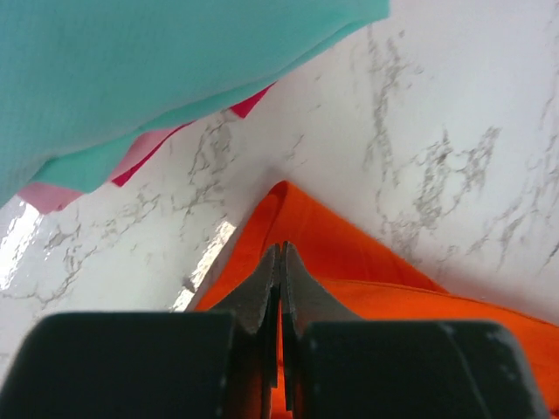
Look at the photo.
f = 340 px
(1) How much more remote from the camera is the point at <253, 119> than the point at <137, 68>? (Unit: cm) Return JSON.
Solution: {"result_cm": 10.1}
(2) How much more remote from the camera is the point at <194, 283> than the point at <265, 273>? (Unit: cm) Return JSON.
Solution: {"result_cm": 9.7}
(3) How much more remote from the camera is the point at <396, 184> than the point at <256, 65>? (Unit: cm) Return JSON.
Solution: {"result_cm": 13.4}
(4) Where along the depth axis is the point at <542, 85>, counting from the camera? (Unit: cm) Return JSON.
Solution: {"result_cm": 26.1}
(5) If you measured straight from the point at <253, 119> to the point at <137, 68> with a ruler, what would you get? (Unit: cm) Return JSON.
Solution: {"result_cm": 10.4}
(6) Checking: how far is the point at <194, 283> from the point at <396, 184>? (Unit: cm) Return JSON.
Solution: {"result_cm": 14.9}
